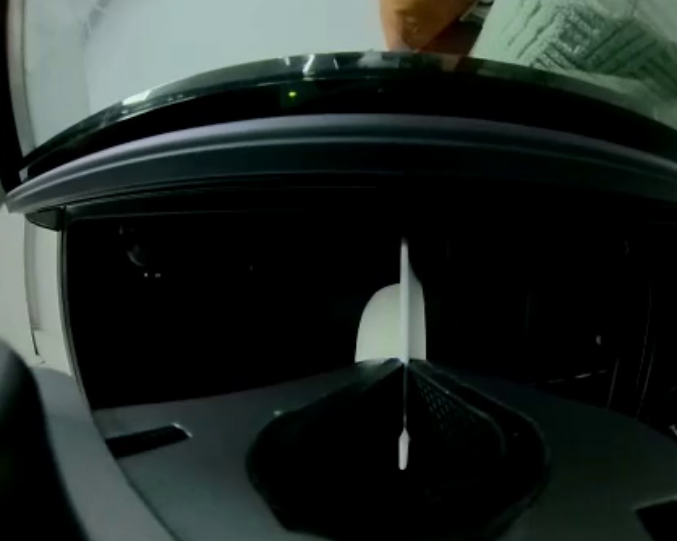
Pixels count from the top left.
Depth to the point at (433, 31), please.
26.1 centimeters.
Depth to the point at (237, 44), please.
62.9 centimeters.
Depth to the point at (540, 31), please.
12.3 centimeters.
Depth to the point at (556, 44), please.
12.1 centimeters.
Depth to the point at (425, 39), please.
27.4 centimeters.
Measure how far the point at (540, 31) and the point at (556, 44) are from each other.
2.2 centimeters.
